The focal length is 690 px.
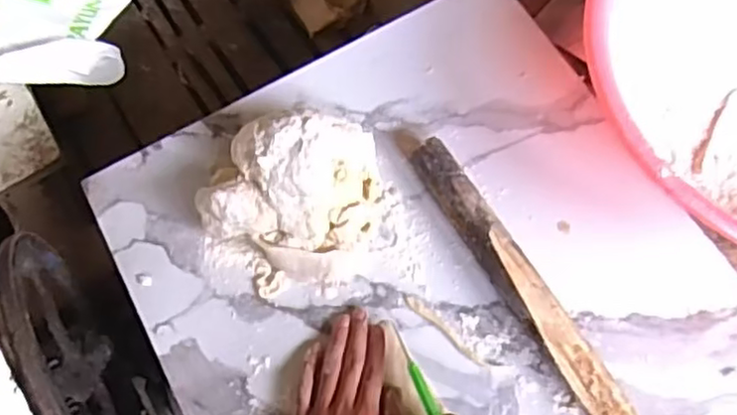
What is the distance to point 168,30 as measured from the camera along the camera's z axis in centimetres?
116.2

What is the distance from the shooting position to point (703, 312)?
64.9 cm

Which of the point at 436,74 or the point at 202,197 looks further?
the point at 436,74

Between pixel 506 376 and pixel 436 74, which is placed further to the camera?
pixel 436 74

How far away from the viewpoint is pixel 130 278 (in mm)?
639

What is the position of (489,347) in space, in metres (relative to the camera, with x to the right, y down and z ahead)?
(0.104, 0.124, 0.630)

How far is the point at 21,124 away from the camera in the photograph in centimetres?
90.3

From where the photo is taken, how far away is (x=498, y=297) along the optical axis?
2.115ft

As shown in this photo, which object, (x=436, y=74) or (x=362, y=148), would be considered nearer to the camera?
(x=362, y=148)

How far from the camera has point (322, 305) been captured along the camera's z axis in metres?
0.64

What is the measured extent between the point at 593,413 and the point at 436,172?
0.794 feet

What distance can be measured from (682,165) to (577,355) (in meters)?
0.22

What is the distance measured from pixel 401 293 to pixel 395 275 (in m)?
0.02

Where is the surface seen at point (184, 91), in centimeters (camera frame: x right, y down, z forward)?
(-31.1, -19.4, 112.7)

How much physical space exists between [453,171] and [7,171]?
612mm

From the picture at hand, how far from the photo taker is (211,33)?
1.17m

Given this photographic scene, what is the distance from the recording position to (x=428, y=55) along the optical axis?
72.3 cm

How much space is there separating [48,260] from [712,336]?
0.61m

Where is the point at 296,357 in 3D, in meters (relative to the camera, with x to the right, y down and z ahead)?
(-0.068, 0.135, 0.618)

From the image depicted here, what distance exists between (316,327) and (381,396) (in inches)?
3.36

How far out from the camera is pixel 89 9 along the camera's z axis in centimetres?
92.1
